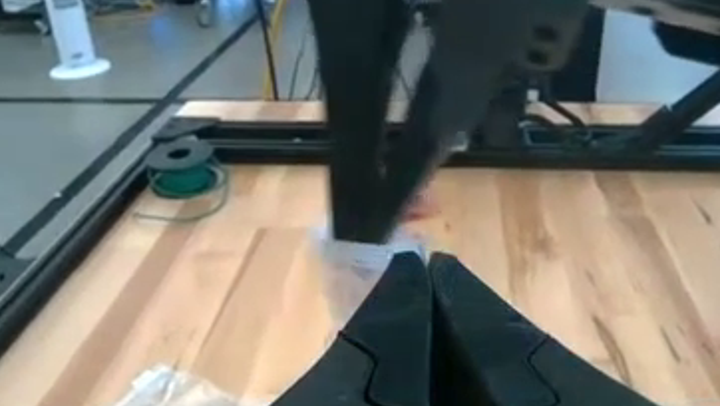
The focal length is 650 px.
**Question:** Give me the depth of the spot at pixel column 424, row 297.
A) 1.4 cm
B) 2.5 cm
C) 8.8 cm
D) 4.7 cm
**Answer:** C

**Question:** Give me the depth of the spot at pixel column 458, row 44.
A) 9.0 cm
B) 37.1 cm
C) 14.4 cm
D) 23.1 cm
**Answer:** C

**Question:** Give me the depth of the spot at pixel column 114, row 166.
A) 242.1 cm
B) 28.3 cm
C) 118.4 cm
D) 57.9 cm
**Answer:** A

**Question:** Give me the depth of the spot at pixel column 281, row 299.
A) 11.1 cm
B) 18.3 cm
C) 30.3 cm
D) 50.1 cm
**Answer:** D

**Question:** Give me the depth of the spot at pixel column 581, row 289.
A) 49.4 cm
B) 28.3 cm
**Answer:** A

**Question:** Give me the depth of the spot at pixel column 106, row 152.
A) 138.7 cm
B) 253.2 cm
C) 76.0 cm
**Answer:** B

